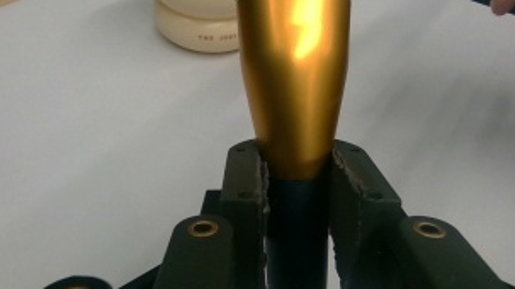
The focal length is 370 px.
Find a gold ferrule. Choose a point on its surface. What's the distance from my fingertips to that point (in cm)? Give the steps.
Where the fingertips would meet: at (293, 172), depth ~ 11.4 cm
Gold ferrule: at (293, 16), depth ~ 7.6 cm
Ahead = object depth - fingertip depth = 7.6 - 11.4 = -3.8 cm
Right of the fingertips ~ -0.3 cm
Down from the fingertips ~ -3.5 cm
Distance = sqrt(ahead**2 + right**2 + down**2) = sqrt((-3.8)**2 + (-0.3)**2 + (-3.5)**2) = 5.2 cm
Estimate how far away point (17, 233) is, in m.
0.20
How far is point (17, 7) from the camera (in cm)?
33.9
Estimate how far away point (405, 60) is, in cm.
33.9
